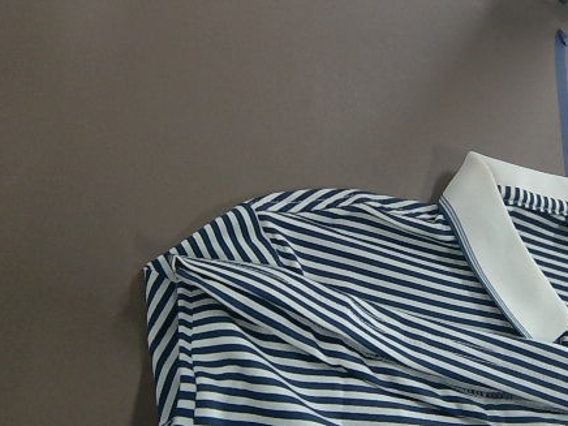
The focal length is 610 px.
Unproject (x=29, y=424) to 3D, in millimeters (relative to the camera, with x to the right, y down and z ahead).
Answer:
(-97, 81, 242)

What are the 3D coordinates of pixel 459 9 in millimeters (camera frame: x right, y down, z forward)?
(125, -146, 422)

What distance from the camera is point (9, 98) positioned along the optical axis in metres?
0.290

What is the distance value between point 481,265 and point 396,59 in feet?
0.469

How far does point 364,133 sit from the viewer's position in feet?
1.153

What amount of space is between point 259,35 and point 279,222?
0.391 ft

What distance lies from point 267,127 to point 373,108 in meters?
0.071

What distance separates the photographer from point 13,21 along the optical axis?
0.306 m

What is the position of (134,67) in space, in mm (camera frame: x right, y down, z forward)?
(-76, -75, 318)

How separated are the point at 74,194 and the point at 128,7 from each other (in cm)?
11.3

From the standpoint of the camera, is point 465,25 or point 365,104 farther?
point 465,25

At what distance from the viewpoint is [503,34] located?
1.407 feet

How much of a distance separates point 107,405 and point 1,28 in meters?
0.186

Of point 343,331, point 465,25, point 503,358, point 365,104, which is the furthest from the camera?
point 465,25

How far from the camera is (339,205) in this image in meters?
0.319

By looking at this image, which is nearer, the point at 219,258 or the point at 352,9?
the point at 219,258

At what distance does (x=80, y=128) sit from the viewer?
0.970 feet

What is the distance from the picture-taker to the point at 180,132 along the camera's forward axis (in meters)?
0.312

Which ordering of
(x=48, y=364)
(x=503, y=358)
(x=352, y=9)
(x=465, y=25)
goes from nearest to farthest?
(x=48, y=364), (x=503, y=358), (x=352, y=9), (x=465, y=25)

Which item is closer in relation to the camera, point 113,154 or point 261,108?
point 113,154

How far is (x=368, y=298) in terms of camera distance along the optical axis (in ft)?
1.015

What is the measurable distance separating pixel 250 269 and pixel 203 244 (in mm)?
26

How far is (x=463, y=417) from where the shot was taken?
297mm
